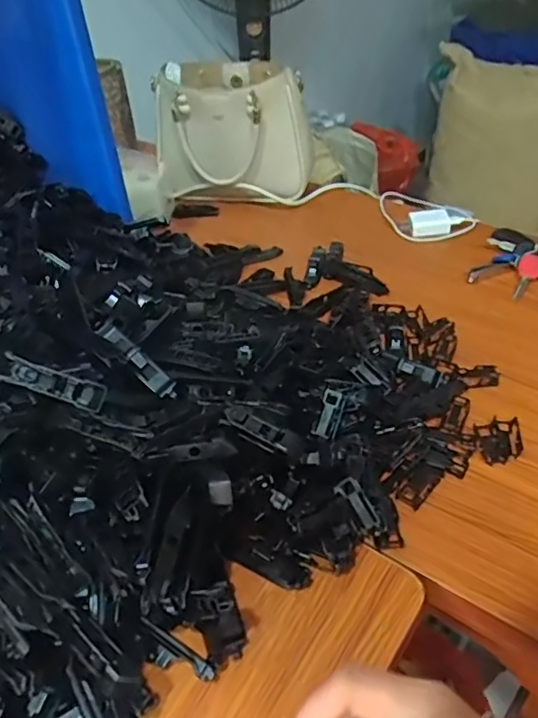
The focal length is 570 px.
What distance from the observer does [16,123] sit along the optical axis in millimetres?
588

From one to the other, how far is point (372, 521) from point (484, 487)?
0.100 meters

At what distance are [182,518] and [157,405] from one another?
0.090 m

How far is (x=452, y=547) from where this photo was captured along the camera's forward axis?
1.353ft

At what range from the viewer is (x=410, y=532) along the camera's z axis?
0.422 metres

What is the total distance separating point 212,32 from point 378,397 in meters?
1.141

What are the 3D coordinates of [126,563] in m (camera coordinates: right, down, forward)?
(-0.082, 0.118, 0.332)

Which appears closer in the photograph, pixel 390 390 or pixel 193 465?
pixel 193 465

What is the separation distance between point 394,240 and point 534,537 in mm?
435

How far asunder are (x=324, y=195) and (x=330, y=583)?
1.847ft

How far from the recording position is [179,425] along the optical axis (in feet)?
1.284

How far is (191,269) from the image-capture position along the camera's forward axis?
0.593m

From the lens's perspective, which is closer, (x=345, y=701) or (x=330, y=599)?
(x=345, y=701)

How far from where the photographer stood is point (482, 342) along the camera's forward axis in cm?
58.9

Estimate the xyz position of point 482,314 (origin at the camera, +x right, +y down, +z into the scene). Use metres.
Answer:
(0.229, -0.048, 0.617)

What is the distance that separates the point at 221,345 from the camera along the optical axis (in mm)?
492

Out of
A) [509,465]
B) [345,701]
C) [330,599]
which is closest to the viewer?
[345,701]

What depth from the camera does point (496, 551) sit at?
1.336ft

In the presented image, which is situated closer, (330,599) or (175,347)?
(330,599)

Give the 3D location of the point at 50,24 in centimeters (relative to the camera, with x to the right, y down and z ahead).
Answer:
(-18.7, -28.7, 49.3)

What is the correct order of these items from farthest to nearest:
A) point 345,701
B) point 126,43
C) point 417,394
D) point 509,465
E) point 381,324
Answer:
point 126,43 → point 381,324 → point 417,394 → point 509,465 → point 345,701

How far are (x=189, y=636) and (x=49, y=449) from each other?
156mm

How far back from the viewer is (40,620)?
0.302 metres
